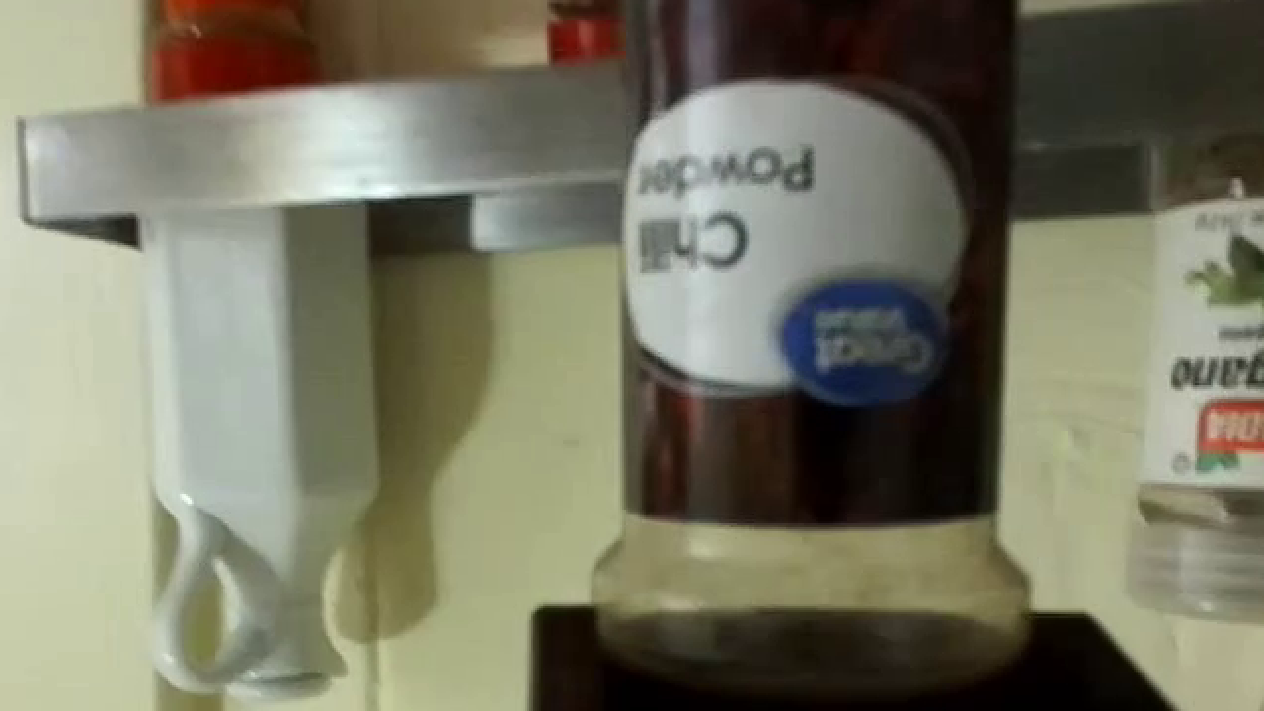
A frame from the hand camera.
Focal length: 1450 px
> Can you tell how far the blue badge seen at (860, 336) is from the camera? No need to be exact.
5 in
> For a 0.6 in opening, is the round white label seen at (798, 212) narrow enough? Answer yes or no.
No
